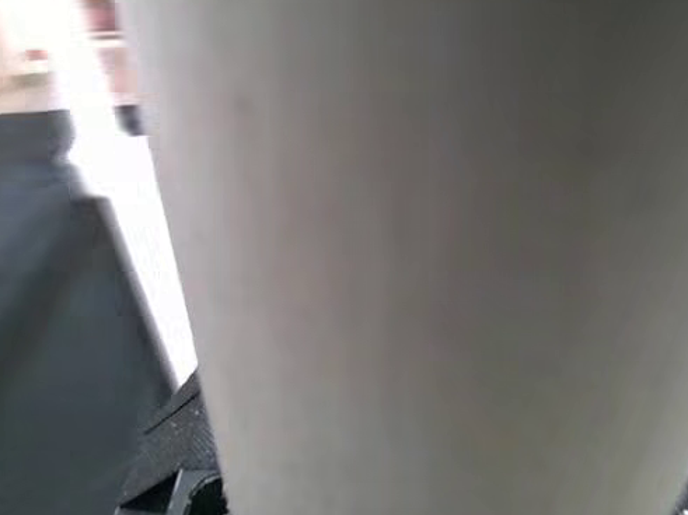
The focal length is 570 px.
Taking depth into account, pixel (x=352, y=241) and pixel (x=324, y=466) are 0.026 m apart.
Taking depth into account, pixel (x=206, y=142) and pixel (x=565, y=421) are 0.043 m apart.
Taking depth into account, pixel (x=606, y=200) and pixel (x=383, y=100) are 0.021 m apart.
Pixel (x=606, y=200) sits 0.048 m from the camera.
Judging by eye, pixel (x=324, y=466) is 0.061 m from the camera.
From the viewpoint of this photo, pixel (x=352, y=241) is 0.049 m away.
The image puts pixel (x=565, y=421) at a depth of 0.055 m.
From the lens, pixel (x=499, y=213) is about 0.048 m away.
